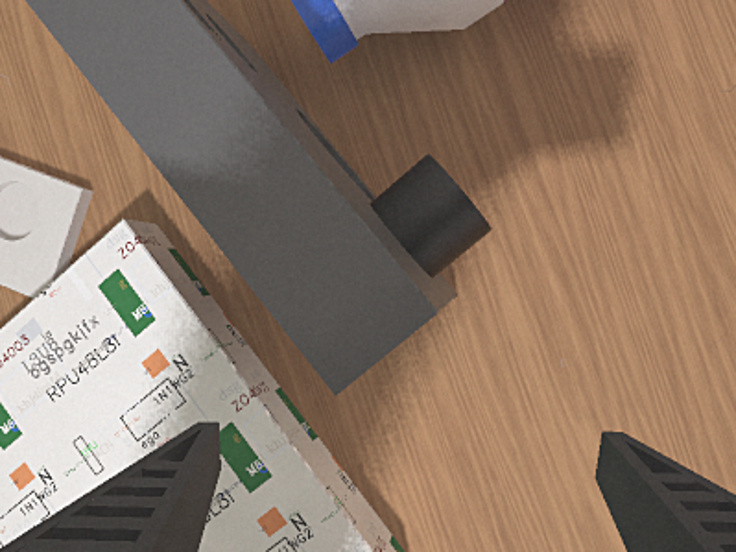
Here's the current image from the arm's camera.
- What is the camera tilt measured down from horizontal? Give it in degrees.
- 81 degrees
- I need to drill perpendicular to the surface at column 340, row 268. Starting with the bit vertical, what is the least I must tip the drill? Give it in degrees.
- 0 degrees
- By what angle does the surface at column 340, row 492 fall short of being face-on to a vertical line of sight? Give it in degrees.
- 89 degrees
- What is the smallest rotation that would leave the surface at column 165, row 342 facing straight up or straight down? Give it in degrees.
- 0 degrees
